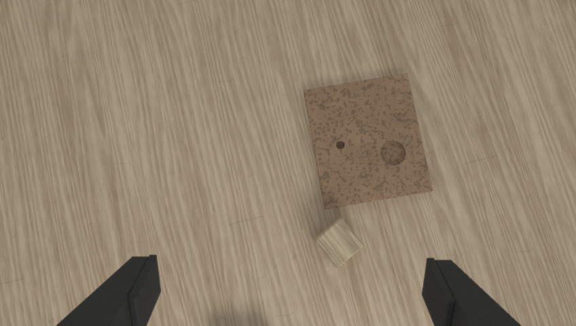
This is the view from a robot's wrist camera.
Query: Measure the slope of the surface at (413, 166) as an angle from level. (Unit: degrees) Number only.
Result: 0
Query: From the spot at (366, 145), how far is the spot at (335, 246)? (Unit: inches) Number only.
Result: 5
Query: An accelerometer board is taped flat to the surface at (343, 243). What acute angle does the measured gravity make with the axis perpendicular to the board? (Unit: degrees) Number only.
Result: 0
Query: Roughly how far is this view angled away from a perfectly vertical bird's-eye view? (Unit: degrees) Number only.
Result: 9
